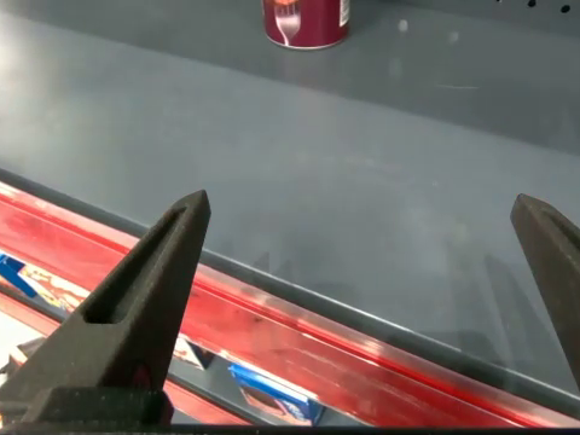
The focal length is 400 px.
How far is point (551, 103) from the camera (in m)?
0.244
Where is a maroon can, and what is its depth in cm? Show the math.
Pixel: (305, 21)
Edges: (264, 24), (346, 24)
Size in pixels = 346 - 264 = 82 px
Actual size: about 6.0 cm
Distance from the camera = focal length * actual size / size in pixels = 400 * 6.0 / 82 = 29.3 cm
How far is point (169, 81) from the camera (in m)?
0.260
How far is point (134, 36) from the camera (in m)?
0.298
